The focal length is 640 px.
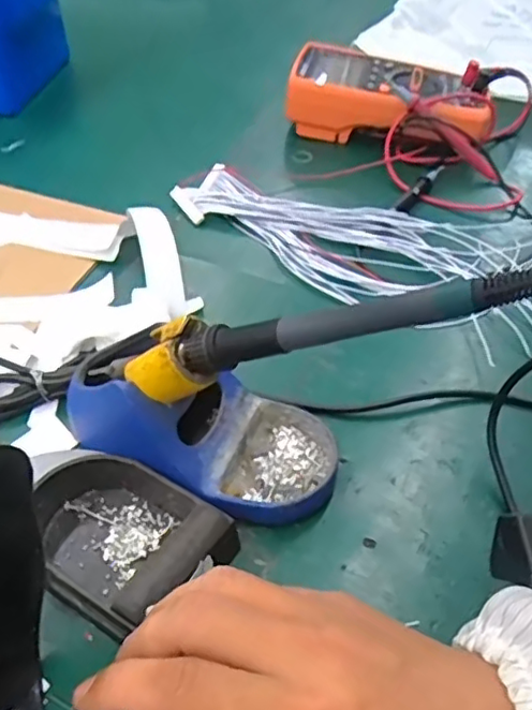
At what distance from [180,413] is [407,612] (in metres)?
0.156

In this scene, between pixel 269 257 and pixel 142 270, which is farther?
pixel 269 257

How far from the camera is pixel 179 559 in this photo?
291 mm

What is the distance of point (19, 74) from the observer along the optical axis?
64.9 centimetres

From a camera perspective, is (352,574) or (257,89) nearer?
(352,574)

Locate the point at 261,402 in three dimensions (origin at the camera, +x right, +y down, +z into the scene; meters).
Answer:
(-0.003, 0.030, 0.383)

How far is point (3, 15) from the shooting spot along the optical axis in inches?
24.41

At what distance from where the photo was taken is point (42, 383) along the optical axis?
39.8 centimetres

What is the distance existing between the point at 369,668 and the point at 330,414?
0.718 ft

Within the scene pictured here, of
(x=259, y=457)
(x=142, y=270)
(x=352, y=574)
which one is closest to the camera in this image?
(x=352, y=574)

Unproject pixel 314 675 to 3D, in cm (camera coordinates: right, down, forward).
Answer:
(1.5, 9.9, 18.3)

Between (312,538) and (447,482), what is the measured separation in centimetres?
9.0

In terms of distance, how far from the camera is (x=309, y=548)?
0.332 m

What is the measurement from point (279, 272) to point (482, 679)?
348mm

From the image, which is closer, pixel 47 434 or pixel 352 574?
pixel 352 574

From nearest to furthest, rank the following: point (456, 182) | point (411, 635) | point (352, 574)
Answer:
point (411, 635) < point (352, 574) < point (456, 182)

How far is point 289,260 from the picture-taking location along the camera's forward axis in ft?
1.672

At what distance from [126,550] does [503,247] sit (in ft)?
1.248

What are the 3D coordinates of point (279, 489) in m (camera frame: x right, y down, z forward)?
(0.008, 0.076, 0.348)

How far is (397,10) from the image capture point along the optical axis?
761mm

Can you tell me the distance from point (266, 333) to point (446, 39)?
607 mm

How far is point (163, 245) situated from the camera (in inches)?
18.61

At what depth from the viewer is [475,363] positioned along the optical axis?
42.8 cm
